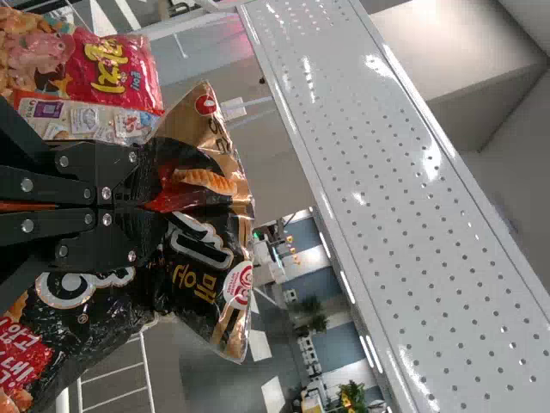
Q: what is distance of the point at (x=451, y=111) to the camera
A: Approximately 1.744 metres
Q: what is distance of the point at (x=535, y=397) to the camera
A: Approximately 0.320 metres
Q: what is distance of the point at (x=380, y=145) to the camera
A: Approximately 0.442 metres
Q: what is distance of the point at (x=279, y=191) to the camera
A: Approximately 1.955 metres
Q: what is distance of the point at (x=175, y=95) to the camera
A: Approximately 1.892 metres
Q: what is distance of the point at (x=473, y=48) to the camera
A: Approximately 1.663 metres
